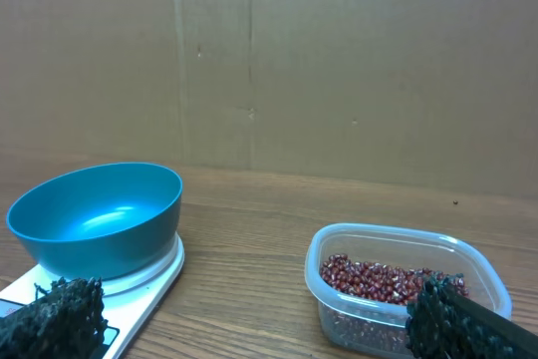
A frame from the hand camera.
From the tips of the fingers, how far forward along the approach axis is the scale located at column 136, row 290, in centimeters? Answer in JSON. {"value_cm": 17.3}
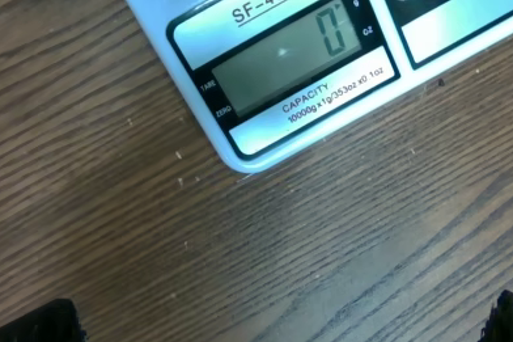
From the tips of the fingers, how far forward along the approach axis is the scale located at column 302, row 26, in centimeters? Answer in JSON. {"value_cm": 8.5}
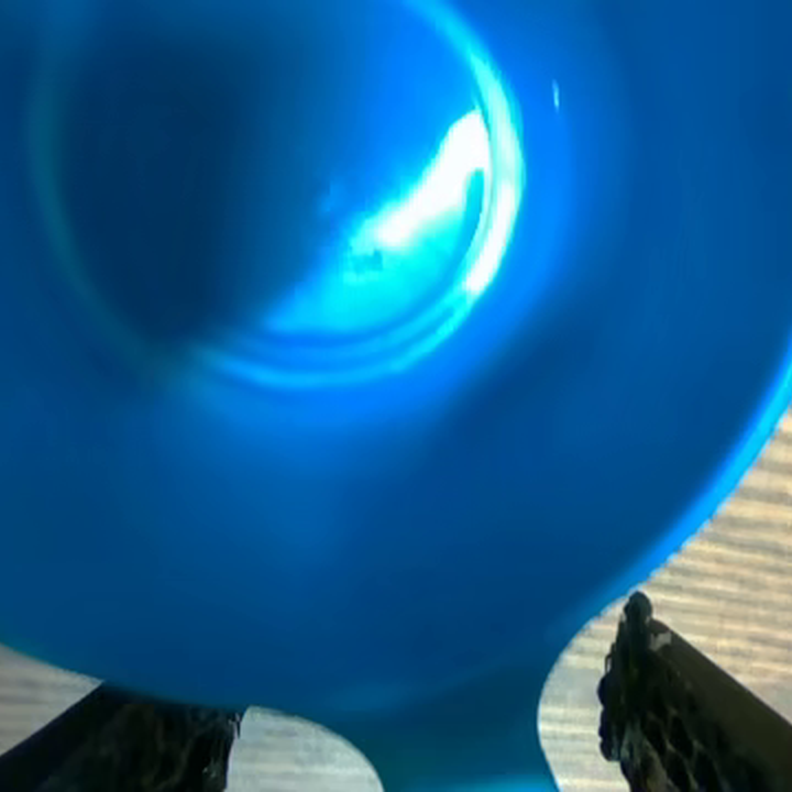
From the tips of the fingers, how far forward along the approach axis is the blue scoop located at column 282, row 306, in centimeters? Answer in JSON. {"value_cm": 2.4}
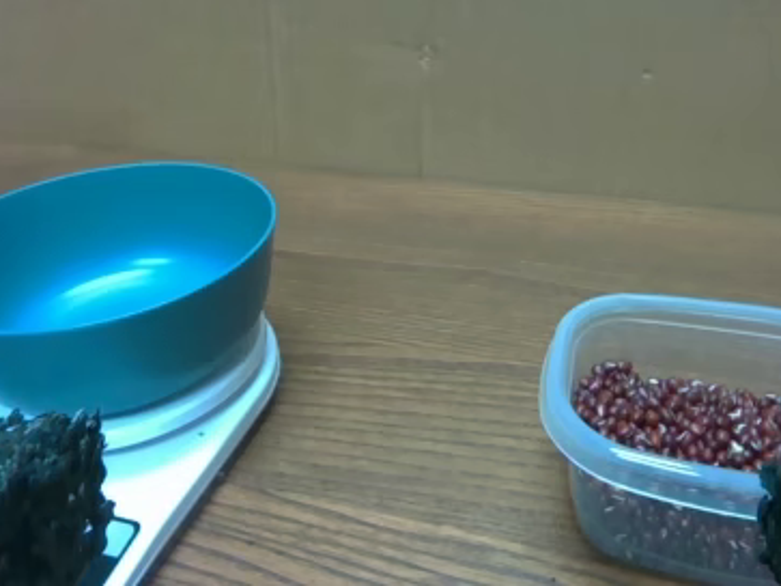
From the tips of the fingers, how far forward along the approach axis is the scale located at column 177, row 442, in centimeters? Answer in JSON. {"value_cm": 17.2}
